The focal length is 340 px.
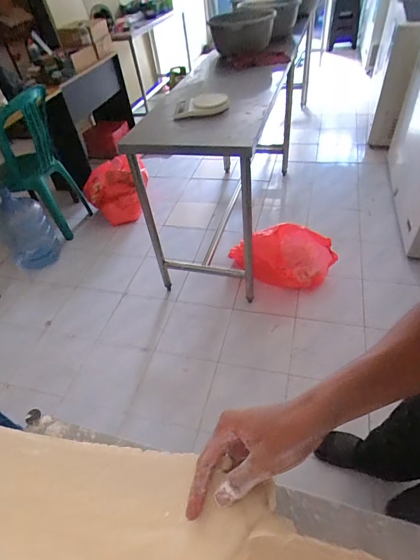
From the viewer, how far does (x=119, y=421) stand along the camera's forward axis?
4.312 ft

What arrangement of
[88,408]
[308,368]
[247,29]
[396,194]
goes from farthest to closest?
[396,194] > [247,29] > [308,368] > [88,408]

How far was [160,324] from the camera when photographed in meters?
1.631

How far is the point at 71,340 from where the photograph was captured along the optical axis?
5.257 ft

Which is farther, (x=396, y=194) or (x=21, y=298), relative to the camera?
(x=396, y=194)

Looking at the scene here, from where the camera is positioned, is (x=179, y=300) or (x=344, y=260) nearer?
(x=179, y=300)

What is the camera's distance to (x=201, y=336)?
1589 millimetres

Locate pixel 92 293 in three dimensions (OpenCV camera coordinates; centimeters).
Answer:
(-62.9, 7.2, 182.5)

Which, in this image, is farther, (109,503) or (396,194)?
(396,194)

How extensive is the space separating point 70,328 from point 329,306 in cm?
130.5

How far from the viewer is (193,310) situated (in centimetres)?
165.6

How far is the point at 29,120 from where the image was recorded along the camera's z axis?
178.6 centimetres

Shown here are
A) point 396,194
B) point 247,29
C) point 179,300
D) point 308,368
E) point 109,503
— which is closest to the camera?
point 109,503

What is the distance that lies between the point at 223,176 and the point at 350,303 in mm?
1569

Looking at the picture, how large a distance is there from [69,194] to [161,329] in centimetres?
140.9

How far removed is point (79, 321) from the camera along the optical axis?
69.82 inches

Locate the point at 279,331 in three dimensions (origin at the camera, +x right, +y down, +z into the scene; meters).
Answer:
(0.320, 0.237, 1.573)

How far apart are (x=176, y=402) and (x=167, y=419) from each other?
0.239ft

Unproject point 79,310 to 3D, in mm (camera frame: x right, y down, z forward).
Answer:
(-682, 157, 1784)

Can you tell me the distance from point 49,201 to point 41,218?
0.390 m

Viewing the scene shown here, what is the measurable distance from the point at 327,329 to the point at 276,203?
145.6 centimetres

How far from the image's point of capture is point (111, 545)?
13.38 inches

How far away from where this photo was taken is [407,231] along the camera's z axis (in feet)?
6.451
